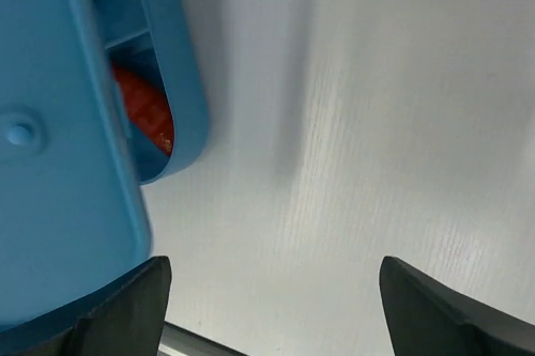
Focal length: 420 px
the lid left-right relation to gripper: Left.
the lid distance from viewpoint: 17.6 cm.
